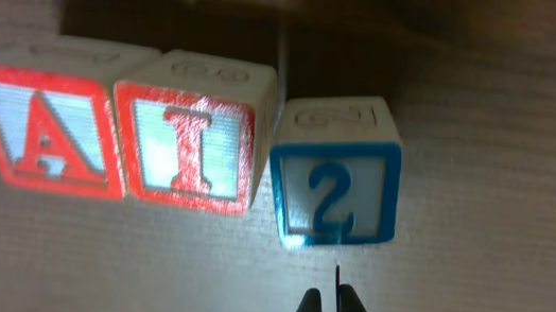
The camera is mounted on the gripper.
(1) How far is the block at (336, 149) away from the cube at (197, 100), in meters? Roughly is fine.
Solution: about 0.03 m
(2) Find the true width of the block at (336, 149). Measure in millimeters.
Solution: about 28 mm
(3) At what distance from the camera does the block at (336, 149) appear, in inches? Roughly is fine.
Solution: about 3 in
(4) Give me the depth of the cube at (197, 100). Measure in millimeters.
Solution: about 69 mm
